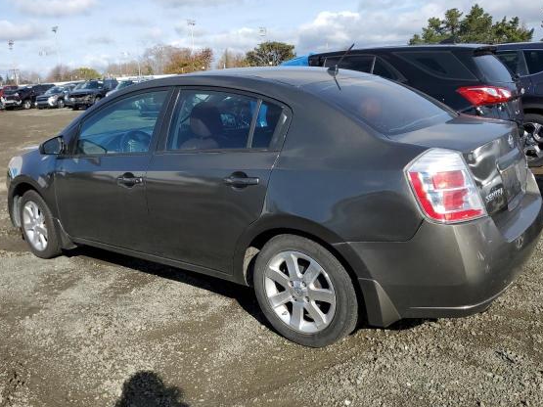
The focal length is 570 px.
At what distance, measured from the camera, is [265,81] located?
3761mm

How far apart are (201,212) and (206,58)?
71.6 m

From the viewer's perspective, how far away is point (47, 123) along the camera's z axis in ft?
81.1

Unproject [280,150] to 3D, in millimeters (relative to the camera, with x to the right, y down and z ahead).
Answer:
(53, -324, 3482)

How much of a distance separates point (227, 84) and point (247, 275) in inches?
51.1

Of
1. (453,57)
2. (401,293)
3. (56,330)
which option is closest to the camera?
(401,293)

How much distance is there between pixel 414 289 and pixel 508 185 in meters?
0.94

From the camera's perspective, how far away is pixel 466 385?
3025mm

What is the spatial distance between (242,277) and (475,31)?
2415 inches

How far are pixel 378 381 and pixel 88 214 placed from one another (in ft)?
9.04

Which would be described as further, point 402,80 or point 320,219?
point 402,80

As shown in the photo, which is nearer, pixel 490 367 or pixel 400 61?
pixel 490 367

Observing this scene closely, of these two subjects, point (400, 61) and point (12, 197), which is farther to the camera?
point (400, 61)

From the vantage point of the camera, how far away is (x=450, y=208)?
299 cm

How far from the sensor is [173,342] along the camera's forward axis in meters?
3.68

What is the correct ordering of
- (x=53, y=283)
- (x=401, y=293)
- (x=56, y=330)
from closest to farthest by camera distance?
(x=401, y=293) → (x=56, y=330) → (x=53, y=283)

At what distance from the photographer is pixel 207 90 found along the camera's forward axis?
4.01 metres

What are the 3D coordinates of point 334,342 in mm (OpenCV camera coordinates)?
(375, 837, 3433)

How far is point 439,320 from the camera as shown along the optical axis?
3.76 m

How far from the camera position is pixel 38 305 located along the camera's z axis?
4349mm

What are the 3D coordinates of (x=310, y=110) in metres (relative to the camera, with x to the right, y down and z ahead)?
(0.24, -0.56, 3.47)

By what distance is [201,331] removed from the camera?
382cm

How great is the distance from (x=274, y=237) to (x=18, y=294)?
238 cm
